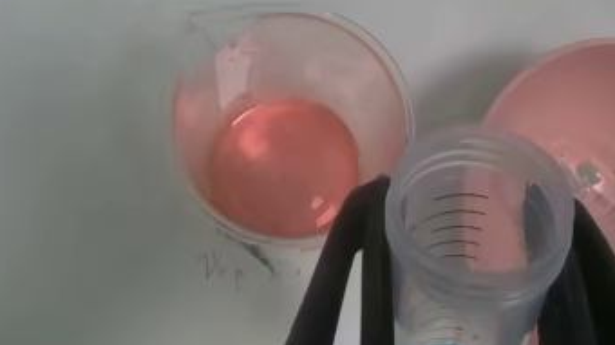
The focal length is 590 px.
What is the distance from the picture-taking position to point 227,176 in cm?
29.2

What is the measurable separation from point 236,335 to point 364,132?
117 millimetres

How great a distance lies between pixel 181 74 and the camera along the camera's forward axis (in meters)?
0.300

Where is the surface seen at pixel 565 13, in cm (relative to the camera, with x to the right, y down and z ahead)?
(14.3, -8.9, 31.6)

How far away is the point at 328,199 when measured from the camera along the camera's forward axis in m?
0.292

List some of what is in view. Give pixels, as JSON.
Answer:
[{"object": "tube", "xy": [460, 313]}, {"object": "clear beaker", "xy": [290, 132]}]

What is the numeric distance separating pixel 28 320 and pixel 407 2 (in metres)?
0.237

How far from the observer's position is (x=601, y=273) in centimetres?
9.0

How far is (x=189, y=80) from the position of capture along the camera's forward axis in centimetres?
30.0

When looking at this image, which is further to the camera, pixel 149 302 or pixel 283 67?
pixel 283 67

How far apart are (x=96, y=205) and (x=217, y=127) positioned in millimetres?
65

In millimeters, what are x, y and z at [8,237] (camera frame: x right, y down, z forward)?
(-131, 30, 285)

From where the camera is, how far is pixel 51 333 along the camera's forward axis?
280mm

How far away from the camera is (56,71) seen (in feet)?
0.976

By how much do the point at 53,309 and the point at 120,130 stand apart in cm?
8.6

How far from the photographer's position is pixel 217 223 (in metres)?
0.286

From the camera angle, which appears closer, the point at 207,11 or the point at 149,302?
the point at 149,302
